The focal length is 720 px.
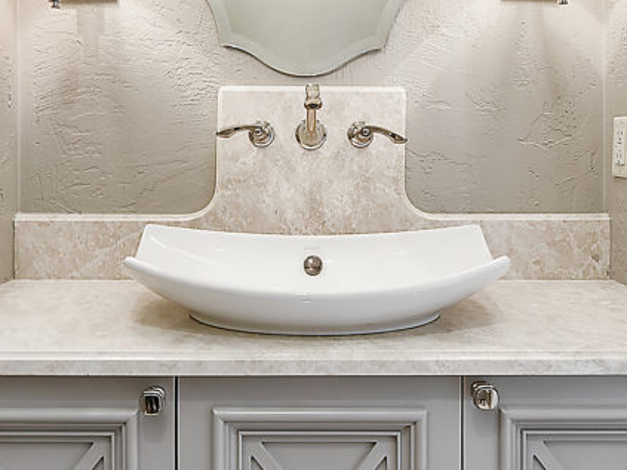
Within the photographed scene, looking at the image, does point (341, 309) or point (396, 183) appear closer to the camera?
point (341, 309)

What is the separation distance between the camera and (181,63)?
1.49 metres

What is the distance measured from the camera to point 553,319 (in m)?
1.15

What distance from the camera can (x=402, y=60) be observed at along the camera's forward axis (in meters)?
1.51

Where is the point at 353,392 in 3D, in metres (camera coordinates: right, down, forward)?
(0.05, 0.20, 0.97)

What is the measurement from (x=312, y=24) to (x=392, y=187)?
384 millimetres

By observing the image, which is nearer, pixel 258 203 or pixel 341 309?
pixel 341 309

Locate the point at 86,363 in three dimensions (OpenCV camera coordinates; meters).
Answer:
(-0.29, 0.16, 0.93)

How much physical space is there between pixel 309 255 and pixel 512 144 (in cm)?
53

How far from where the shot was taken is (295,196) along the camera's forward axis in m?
1.49

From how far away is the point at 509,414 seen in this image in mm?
971

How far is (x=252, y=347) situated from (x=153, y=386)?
0.45 ft

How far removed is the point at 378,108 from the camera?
1.48 m

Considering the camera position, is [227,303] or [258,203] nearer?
[227,303]

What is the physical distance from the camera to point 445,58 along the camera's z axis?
1511mm

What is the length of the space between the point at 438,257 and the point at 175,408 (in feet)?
1.91

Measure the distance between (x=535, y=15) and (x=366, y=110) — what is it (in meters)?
0.42

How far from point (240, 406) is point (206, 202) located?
65cm

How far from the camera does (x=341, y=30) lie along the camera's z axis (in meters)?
1.49

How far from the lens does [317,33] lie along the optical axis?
58.5 inches

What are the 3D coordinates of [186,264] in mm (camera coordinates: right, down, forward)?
(-232, 51, 1298)
